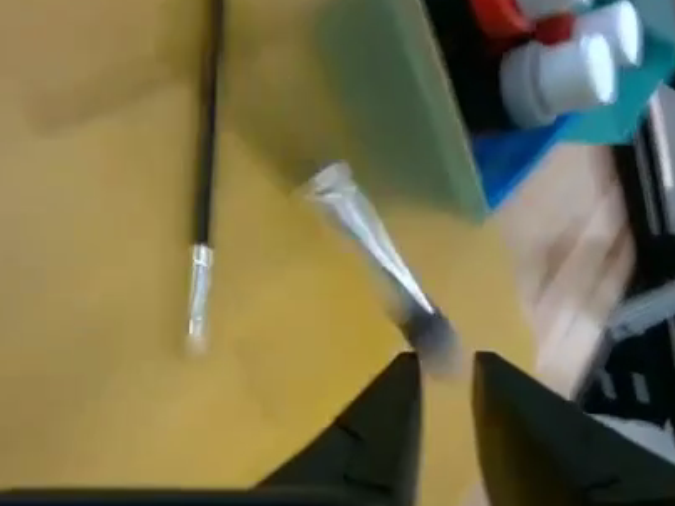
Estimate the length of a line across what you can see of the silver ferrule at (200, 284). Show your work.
Real span ≈ 3.5 cm
Opposite edges: (196, 347), (204, 245)
Apparent span = √((204 - 196)² + (347 - 245)²) = 102 px
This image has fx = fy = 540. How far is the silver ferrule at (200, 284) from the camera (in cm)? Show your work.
Distance from the camera = focal length × real span / apparent span = 540 × 3.5 / 102 = 18.5 cm
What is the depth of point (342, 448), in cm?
6.6
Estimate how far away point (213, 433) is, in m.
0.191
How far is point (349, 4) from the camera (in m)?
0.188
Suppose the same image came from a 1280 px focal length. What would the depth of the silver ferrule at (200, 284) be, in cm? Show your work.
Distance from the camera = focal length × real span / apparent span = 1280 × 3.5 / 102 = 43.9 cm
